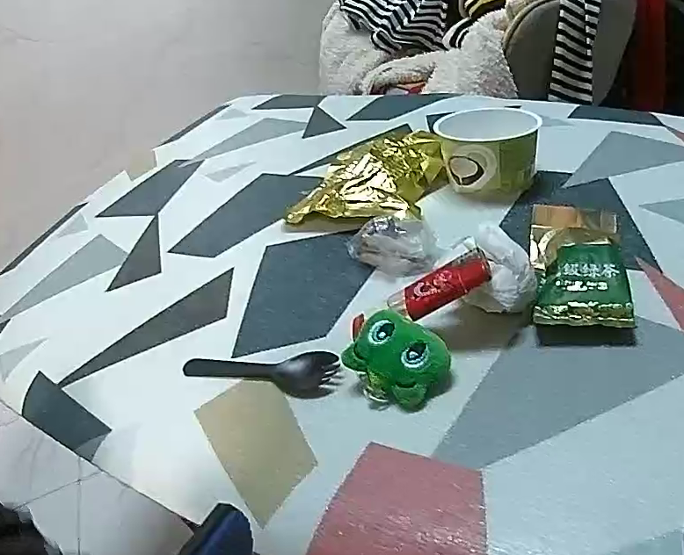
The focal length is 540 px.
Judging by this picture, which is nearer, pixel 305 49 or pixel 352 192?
pixel 352 192

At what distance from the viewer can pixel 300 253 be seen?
40.4 centimetres

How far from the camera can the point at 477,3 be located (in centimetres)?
81.7

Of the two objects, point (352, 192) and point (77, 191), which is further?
point (77, 191)

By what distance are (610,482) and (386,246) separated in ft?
0.670

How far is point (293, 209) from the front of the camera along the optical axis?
0.446 metres

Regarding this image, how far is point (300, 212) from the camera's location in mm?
434

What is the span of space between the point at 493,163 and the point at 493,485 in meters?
0.260

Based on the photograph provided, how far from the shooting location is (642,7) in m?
0.791

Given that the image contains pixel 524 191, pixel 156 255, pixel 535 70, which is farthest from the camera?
pixel 535 70

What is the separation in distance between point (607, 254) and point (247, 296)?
0.234m

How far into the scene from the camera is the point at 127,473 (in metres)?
0.273

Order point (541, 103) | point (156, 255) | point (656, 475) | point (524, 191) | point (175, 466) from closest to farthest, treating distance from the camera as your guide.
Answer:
point (656, 475) → point (175, 466) → point (524, 191) → point (156, 255) → point (541, 103)

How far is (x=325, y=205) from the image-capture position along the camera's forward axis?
42.5 cm

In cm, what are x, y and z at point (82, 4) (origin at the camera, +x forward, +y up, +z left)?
(103.6, 63.7, 63.2)

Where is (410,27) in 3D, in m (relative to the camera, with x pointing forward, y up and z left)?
(0.971, 0.488, -0.107)

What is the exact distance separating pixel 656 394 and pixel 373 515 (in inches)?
5.67

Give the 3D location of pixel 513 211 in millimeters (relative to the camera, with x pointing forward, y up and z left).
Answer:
(392, 52, -126)

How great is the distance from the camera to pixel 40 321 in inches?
16.97

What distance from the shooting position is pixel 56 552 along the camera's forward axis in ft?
0.704

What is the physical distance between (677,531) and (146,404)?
0.941 ft

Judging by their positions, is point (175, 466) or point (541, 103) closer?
point (175, 466)

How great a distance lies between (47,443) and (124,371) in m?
0.943
